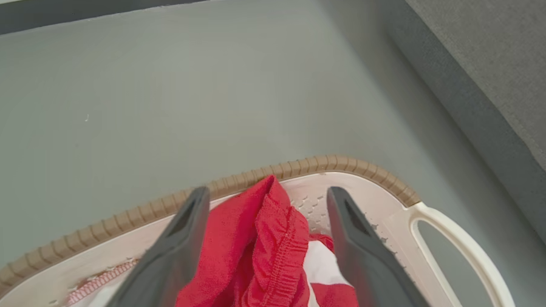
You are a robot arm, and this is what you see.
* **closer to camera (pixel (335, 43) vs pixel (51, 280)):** Pixel (51, 280)
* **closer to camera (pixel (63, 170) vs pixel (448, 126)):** Pixel (63, 170)
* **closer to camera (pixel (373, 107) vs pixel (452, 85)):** Pixel (452, 85)
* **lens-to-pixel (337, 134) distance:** 0.401 m
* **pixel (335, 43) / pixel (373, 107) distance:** 0.121 m
